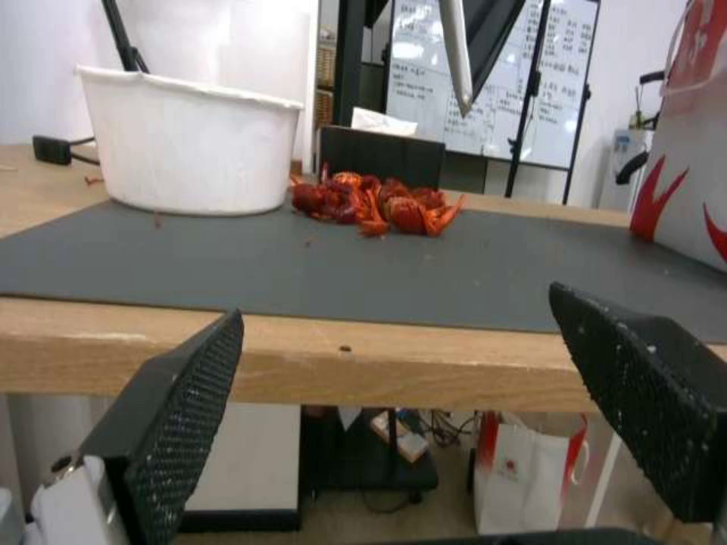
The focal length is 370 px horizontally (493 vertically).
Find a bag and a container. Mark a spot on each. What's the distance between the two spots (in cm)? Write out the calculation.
Bag: pixel (523, 464), depth ≈ 102.5 cm
Container: pixel (188, 148), depth ≈ 32.1 cm
Difference in the image plane ≈ 77.3 cm
Depth difference = 102.5 − 32.1 = 70.4 cm
Total distance = √(difference in the image plane² + depth difference²) = √(77.3² + 70.4²) = 104.6 cm
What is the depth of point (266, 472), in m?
1.001
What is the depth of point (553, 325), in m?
0.227
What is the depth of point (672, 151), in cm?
49.5
